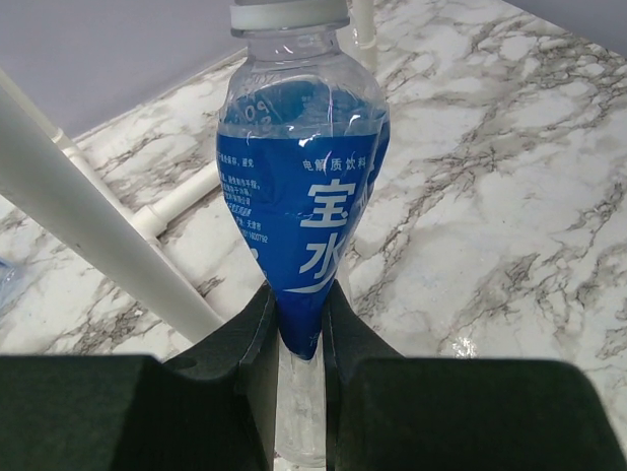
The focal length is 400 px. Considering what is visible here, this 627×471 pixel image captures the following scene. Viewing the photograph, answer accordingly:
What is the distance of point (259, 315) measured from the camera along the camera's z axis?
4.15 inches

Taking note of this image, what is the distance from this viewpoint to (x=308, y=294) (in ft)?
0.373

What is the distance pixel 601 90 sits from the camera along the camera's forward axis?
1.522ft

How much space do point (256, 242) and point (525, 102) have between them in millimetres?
480

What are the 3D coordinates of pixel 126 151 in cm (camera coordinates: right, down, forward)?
(-25.3, -11.3, 53.9)

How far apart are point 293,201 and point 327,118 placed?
0.89 inches

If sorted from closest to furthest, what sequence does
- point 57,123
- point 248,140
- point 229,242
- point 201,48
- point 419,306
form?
point 248,140, point 419,306, point 229,242, point 57,123, point 201,48

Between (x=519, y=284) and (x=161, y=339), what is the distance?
34.1cm

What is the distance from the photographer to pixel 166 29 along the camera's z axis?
555 mm

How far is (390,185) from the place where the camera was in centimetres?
43.9

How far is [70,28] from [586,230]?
0.630m

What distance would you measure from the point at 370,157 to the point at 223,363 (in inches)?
2.54

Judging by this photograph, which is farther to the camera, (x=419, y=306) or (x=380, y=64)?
(x=380, y=64)

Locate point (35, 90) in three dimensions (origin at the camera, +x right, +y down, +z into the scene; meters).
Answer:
(-0.360, -0.187, 0.516)

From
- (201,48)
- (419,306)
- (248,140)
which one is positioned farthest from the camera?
(201,48)

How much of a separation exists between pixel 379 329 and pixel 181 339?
18.9 centimetres

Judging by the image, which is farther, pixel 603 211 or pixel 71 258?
pixel 71 258

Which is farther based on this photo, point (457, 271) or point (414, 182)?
point (414, 182)

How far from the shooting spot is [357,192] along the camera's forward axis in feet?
0.350

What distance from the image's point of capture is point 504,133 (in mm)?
453

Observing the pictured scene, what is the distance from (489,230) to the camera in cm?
39.1

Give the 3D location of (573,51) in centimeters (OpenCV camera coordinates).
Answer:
(33.8, -23.9, 50.6)

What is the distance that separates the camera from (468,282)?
367mm
